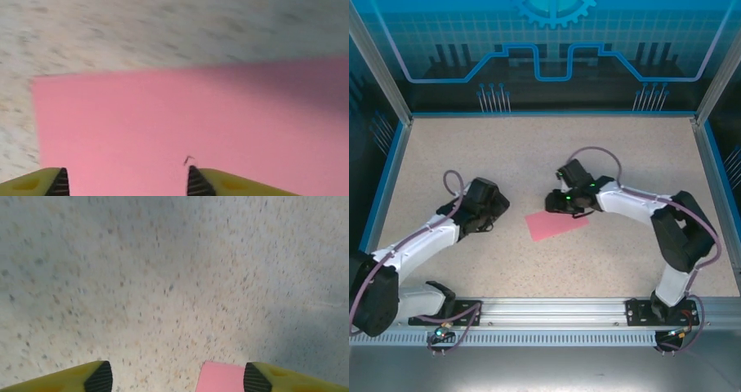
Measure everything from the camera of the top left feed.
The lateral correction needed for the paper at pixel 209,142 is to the right.
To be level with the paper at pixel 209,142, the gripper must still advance 44 millimeters.
